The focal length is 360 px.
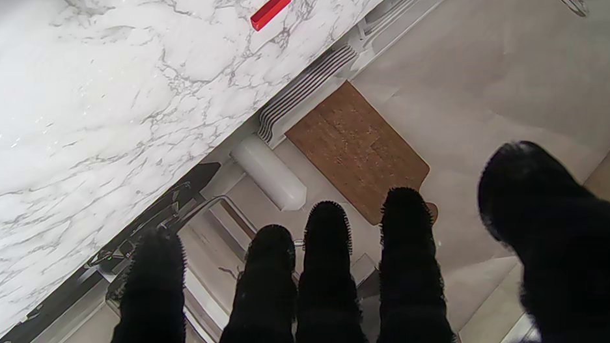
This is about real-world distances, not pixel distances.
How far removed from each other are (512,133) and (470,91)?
119mm

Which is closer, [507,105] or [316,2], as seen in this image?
[316,2]

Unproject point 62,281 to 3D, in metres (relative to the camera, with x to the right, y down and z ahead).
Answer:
(-0.352, 0.160, 0.547)

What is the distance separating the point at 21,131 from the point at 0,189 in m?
0.058

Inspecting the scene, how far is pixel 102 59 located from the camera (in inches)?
8.38

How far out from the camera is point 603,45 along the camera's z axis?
0.696 meters

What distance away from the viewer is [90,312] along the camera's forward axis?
0.632 meters

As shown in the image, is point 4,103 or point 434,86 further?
point 434,86

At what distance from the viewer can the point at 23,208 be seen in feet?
0.935

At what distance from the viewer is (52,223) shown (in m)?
0.351

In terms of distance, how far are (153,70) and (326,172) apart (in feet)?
1.446

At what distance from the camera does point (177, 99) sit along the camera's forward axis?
33.8cm

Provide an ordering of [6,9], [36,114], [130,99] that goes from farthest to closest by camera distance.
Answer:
[130,99] > [36,114] > [6,9]

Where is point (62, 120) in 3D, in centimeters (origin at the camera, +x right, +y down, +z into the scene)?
(-15.2, -3.3, 23.2)

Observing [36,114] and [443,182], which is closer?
[36,114]

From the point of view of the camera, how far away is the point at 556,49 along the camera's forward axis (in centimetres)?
69.4

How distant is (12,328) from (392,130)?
2.264ft

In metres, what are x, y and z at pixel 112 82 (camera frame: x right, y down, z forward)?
(-0.127, -0.059, 0.240)

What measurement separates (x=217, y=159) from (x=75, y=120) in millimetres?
428

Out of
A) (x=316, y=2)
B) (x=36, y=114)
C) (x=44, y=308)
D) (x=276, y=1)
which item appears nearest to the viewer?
(x=36, y=114)

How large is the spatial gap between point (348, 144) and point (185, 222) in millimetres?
332

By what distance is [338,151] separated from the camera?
2.218ft

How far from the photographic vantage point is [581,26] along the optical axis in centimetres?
69.8
